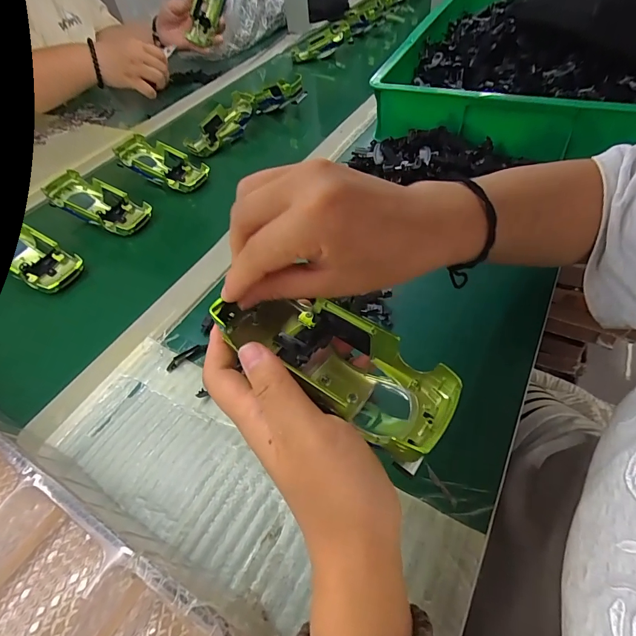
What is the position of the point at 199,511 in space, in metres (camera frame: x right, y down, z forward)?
(-0.079, 0.129, 0.252)

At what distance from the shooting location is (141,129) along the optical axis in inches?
26.17

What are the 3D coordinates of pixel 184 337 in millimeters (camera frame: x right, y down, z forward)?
(-124, 18, 349)

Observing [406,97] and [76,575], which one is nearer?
[76,575]

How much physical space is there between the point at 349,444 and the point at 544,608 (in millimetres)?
225

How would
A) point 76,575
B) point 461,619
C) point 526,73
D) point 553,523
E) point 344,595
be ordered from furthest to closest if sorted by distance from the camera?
1. point 526,73
2. point 553,523
3. point 76,575
4. point 461,619
5. point 344,595

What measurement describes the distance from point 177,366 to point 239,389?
0.163m

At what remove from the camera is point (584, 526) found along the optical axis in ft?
0.674

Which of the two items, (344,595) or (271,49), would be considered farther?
(271,49)

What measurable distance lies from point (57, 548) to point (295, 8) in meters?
1.097

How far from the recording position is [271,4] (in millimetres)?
889

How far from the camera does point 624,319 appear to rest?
0.293 m

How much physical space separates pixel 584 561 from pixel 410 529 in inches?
3.55

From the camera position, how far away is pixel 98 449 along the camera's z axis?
28.6cm

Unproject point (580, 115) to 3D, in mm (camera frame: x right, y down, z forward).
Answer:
(276, -212, 395)

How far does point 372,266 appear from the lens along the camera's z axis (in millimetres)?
186

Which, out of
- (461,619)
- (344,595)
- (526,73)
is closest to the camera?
(344,595)

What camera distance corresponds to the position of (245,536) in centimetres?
24.2

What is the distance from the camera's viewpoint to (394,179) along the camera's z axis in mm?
445

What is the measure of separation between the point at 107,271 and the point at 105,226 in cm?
5.5

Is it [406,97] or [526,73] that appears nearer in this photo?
[406,97]

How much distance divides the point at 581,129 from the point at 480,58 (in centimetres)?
25.6

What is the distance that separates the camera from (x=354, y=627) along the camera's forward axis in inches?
5.78
